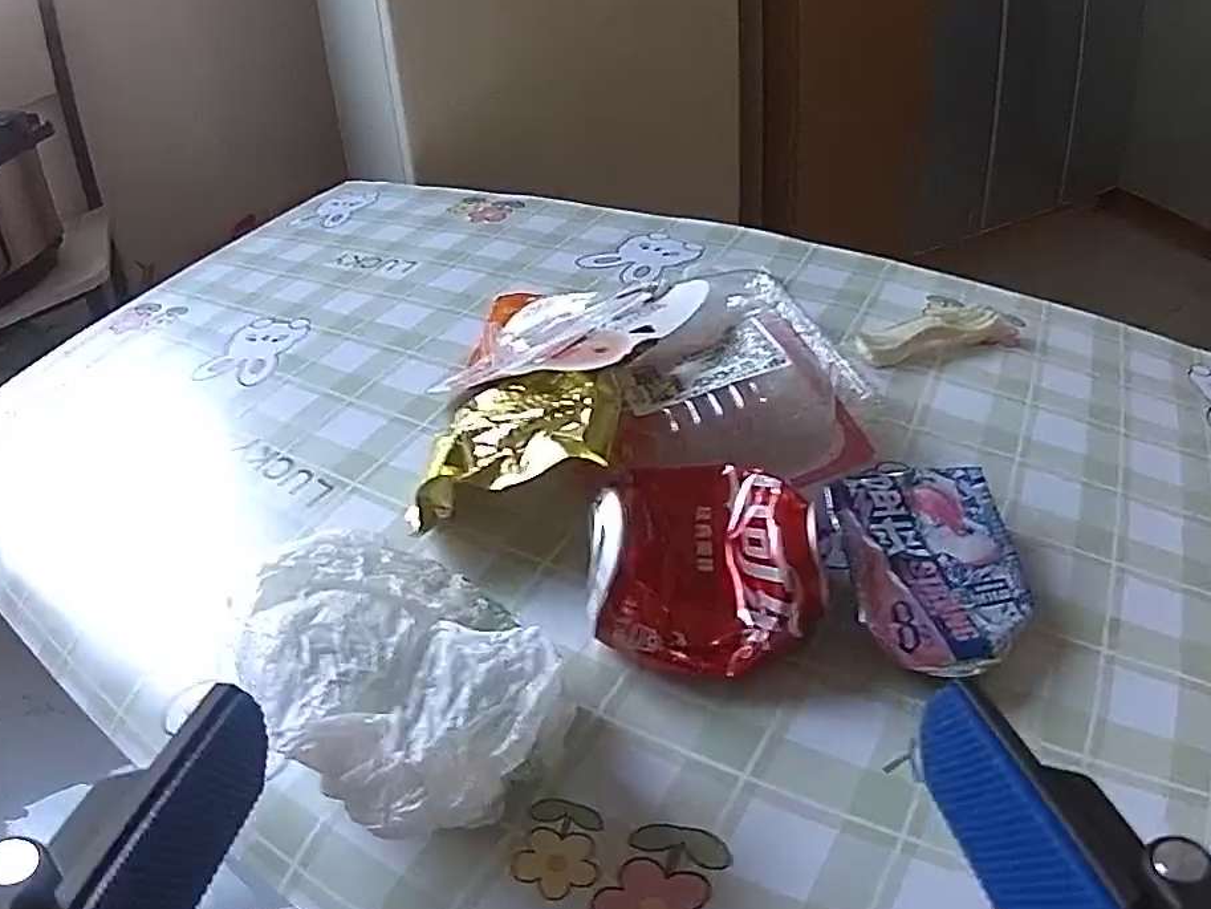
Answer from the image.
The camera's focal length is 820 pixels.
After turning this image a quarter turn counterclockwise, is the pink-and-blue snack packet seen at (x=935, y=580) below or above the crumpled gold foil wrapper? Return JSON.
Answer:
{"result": "above"}
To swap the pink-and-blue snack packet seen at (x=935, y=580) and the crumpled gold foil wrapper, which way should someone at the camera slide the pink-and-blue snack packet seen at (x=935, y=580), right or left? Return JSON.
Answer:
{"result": "left"}
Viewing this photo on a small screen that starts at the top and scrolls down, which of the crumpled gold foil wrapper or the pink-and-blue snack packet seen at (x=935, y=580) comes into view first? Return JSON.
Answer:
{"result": "the crumpled gold foil wrapper"}
